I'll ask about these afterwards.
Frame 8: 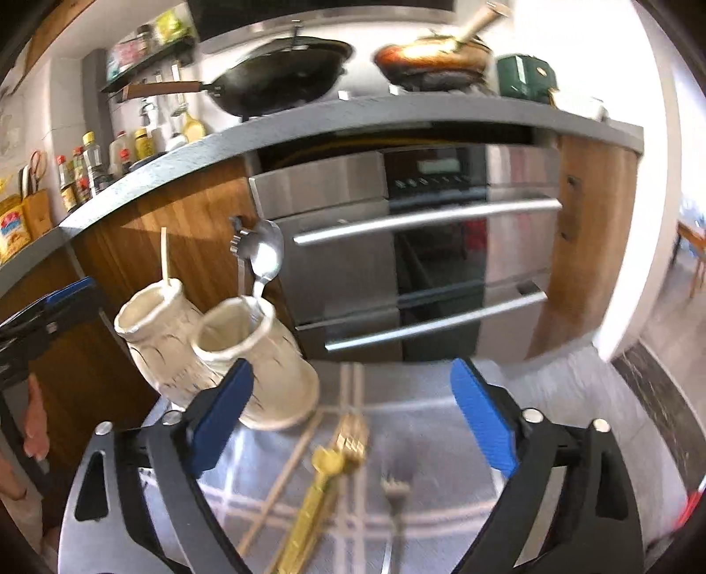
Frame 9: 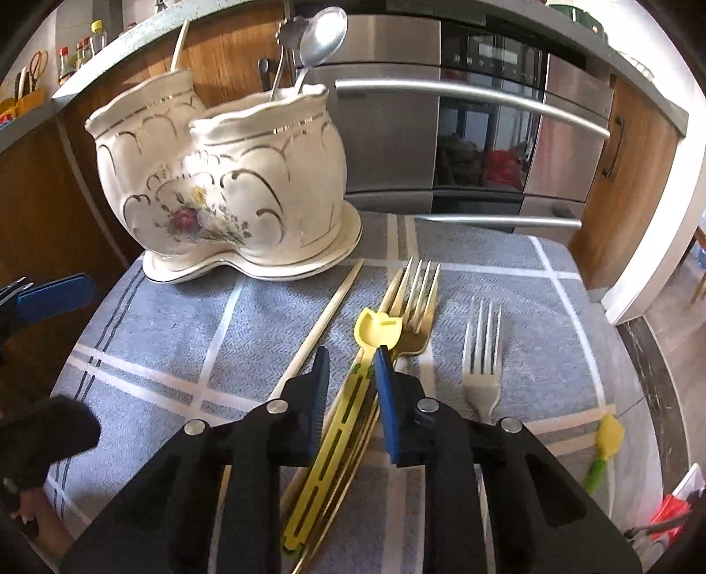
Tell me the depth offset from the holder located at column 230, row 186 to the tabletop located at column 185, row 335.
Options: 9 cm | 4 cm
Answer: 4 cm
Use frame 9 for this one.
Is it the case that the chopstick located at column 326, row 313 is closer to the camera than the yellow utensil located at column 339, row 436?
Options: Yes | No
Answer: No
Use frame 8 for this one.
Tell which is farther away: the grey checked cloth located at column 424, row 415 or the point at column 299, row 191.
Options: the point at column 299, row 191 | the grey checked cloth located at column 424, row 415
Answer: the point at column 299, row 191
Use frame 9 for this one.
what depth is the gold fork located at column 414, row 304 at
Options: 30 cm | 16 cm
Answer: 16 cm
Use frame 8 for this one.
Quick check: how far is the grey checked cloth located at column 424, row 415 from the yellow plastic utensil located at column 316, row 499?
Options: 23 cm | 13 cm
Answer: 13 cm
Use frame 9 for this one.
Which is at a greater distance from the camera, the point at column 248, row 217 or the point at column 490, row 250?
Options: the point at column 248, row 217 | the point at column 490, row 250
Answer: the point at column 490, row 250
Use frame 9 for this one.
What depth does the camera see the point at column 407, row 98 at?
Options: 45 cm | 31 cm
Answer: 31 cm
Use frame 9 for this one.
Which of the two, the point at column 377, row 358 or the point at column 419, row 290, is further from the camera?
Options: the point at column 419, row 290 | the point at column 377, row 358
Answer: the point at column 419, row 290
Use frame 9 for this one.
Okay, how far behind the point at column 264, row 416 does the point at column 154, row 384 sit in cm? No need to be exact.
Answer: 6 cm
